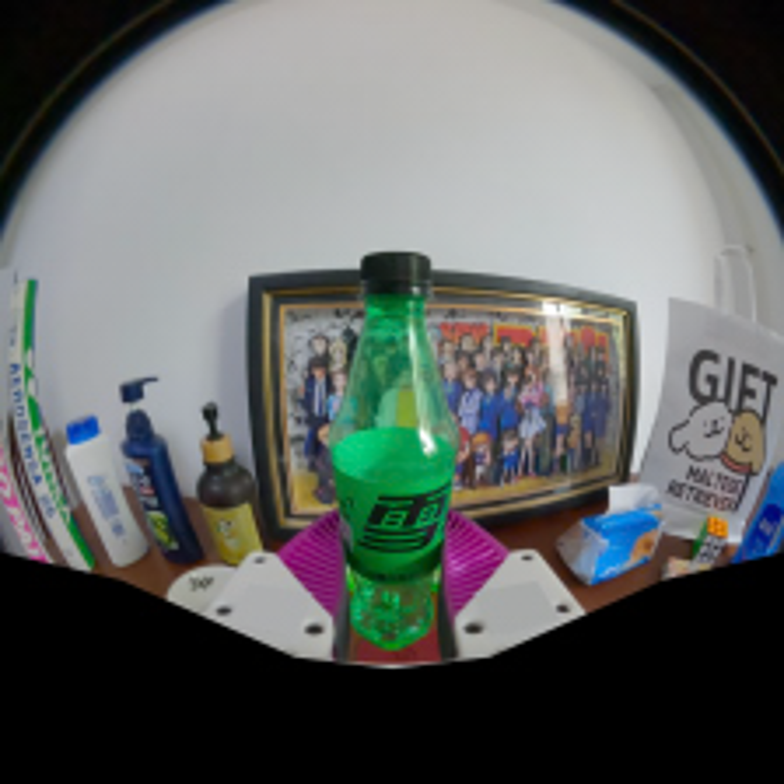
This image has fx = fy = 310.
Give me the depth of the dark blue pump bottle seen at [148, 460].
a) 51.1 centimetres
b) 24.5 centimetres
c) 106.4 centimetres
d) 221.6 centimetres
b
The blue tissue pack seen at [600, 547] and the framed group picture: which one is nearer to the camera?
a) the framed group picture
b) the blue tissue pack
b
